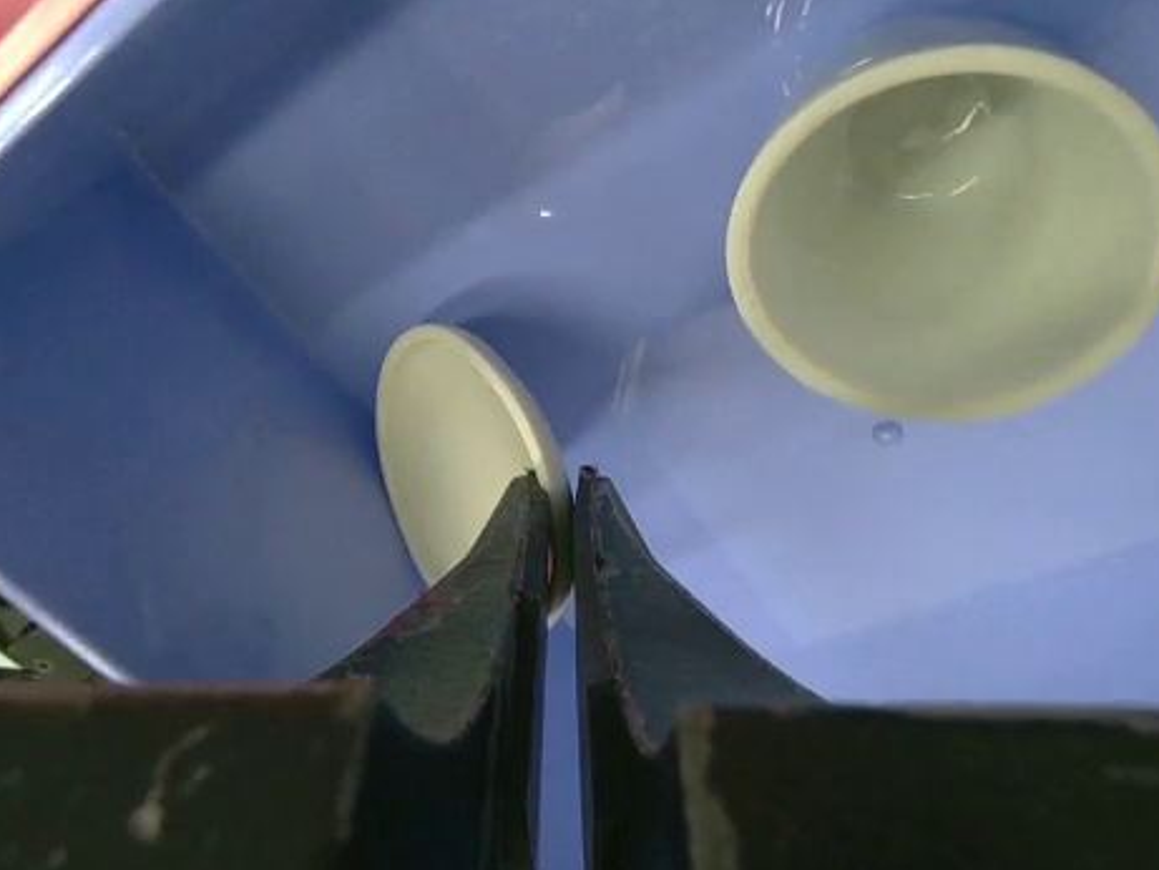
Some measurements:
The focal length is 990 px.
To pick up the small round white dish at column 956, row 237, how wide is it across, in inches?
Approximately 1.8 inches.
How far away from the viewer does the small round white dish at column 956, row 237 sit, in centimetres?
Maybe 12.5 centimetres.
